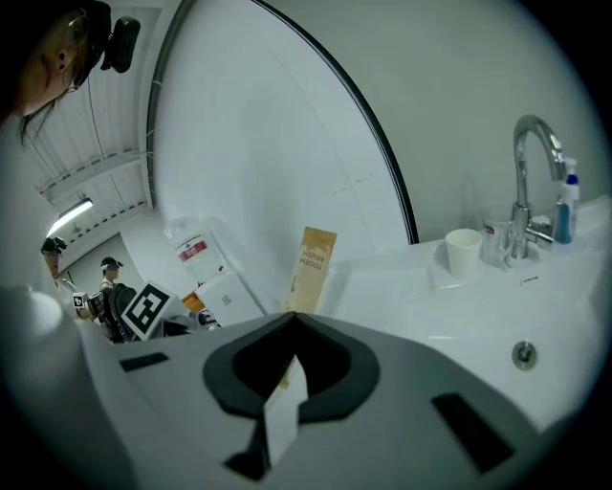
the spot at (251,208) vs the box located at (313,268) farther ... spot at (251,208)
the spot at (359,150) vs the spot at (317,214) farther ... spot at (317,214)
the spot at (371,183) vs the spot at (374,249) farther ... spot at (374,249)
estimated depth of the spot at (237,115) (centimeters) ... 40
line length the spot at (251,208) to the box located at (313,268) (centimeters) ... 48
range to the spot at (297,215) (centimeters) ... 47
